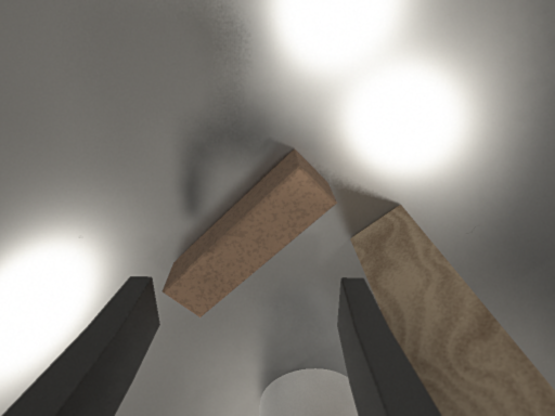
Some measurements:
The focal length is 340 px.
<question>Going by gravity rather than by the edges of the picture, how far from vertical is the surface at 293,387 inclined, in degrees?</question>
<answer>2 deg</answer>
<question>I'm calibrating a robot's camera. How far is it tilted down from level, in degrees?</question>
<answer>64 deg</answer>
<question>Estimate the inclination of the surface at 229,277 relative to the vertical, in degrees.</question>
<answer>90 deg</answer>
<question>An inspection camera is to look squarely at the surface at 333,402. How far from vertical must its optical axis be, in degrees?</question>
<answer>88 deg</answer>
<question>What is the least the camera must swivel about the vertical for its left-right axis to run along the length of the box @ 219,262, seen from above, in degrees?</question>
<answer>44 deg</answer>
